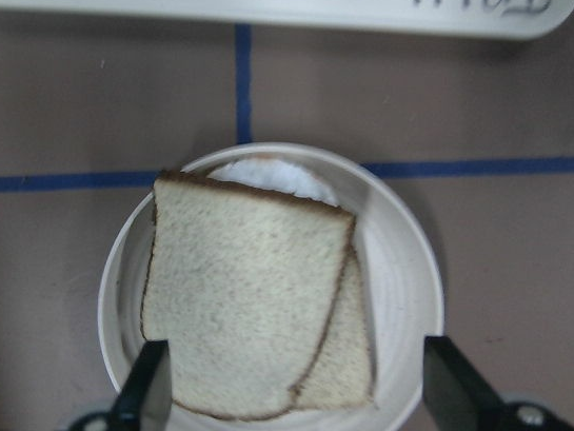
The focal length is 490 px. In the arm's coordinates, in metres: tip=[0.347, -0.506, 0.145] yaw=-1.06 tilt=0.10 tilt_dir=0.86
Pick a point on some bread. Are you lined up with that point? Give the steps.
Bread: pixel (240, 293)
Going straight down, the gripper lands at: (288, 290)
Gap right in the image: about -0.026 m
Gap up in the image: about -0.003 m
Image right, in the arm's axes = (cos(yaw), sin(yaw)) = (cos(-1.06), sin(-1.06)) = (0.489, -0.872)
Image up, in the arm's axes = (-sin(yaw), cos(yaw)) = (0.872, 0.489)
Move = gap right * image right + gap up * image up = -0.026 * (0.489, -0.872) + (-0.003) * (0.872, 0.489) = (-0.015, 0.021) m
New position = tip + move = (0.347, -0.506) + (-0.015, 0.021) = (0.332, -0.485) m
Distance to move = sqrt((-0.015)^2 + 0.021^2) = 0.026 m
Lined up (within 0.02 m)? 0.026 >= 0.02, so no
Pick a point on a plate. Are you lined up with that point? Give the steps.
Plate: pixel (401, 286)
Going straight down, the gripper lands at: (288, 290)
Gap right in the image: about 0.068 m
Gap up in the image: about -0.007 m
Image right, in the arm's axes = (cos(yaw), sin(yaw)) = (cos(-1.06), sin(-1.06)) = (0.489, -0.872)
Image up, in the arm's axes = (-sin(yaw), cos(yaw)) = (0.872, 0.489)
Move = gap right * image right + gap up * image up = 0.068 * (0.489, -0.872) + (-0.007) * (0.872, 0.489) = (0.027, -0.063) m
New position = tip + move = (0.347, -0.506) + (0.027, -0.063) = (0.374, -0.569) m
Distance to move = sqrt(0.027^2 + (-0.063)^2) = 0.069 m
Lined up (within 0.02 m)? 0.069 >= 0.02, so no
